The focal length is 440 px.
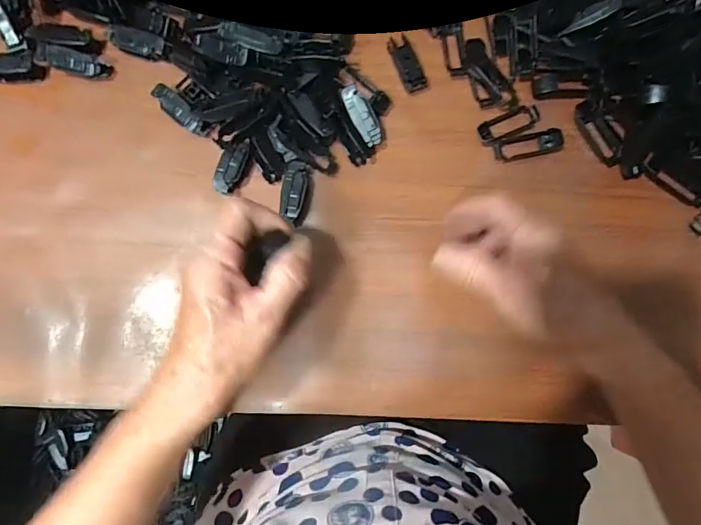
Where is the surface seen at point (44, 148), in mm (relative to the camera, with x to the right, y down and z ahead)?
(-238, -89, 357)

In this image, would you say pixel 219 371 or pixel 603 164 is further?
pixel 603 164

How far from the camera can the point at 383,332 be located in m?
0.338

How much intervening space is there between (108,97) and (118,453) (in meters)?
0.279

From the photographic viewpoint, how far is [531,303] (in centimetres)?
26.0

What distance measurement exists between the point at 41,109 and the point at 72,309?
0.163 metres

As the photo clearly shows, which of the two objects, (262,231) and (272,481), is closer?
(262,231)

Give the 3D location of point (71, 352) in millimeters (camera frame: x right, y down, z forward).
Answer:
(-206, 67, 337)

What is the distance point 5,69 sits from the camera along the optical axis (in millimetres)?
364

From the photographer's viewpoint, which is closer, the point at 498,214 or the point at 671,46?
the point at 498,214

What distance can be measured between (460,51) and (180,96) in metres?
0.230

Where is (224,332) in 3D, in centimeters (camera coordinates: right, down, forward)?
(-6.6, 3.7, 23.8)

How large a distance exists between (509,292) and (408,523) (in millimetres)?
165

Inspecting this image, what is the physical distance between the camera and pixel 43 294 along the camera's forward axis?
344 mm

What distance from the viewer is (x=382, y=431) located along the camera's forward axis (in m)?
0.414

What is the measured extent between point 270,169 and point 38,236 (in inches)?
7.13

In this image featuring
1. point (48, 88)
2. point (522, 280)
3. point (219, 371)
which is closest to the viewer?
point (219, 371)

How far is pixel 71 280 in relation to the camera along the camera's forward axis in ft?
1.114

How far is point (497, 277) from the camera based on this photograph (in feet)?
0.897

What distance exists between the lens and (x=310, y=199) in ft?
1.161

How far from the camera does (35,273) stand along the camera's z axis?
342 millimetres

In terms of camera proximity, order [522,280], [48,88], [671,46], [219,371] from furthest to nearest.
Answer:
1. [48,88]
2. [671,46]
3. [522,280]
4. [219,371]

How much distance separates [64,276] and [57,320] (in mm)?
33
